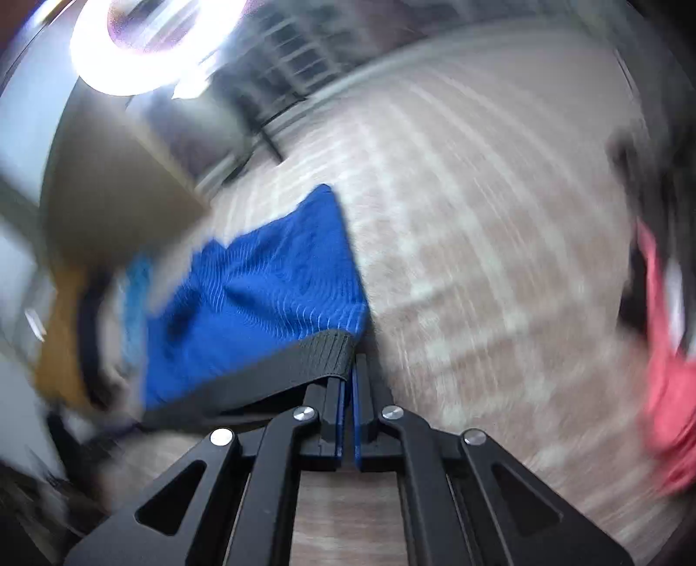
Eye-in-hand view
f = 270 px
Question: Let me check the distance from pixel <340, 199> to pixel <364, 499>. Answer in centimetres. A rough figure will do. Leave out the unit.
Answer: 25

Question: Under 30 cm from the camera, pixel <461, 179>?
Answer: Yes.

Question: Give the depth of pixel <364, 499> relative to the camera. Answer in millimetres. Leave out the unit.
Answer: 114

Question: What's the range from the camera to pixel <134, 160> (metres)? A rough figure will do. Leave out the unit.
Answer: 0.35

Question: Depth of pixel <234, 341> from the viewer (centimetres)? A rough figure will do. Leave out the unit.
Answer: 22

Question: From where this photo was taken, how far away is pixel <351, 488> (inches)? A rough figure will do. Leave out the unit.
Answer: 5

